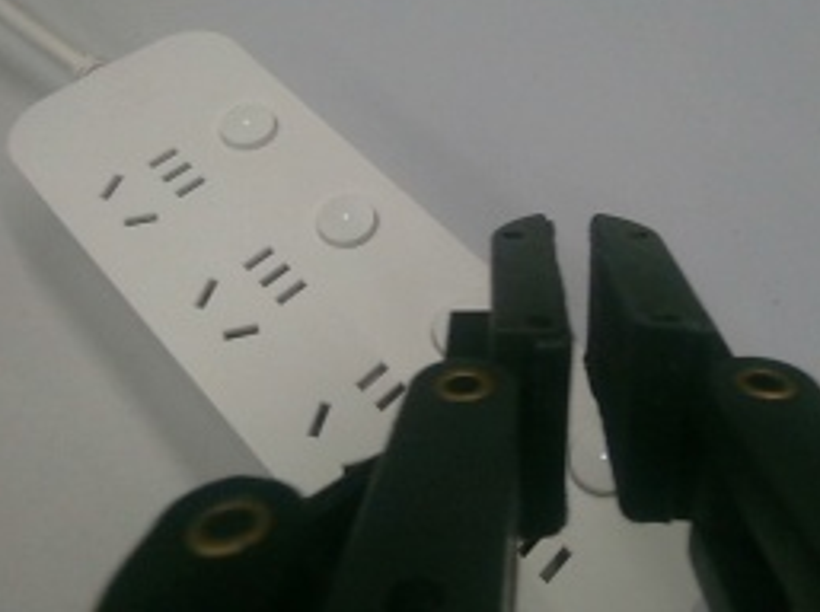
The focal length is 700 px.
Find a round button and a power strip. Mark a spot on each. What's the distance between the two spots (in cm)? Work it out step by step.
Round button: at (346, 218), depth ≈ 17.3 cm
Power strip: at (288, 272), depth ≈ 16.6 cm
Gap across the image ≈ 1.8 cm
Depth gap = 17.3 − 16.6 = 0.7 cm
Total distance = √(gap across the image² + depth gap²) = √(1.8² + 0.7²) = 1.9 cm
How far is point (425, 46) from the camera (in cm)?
25.4
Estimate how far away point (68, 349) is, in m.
0.183
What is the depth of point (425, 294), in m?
0.165
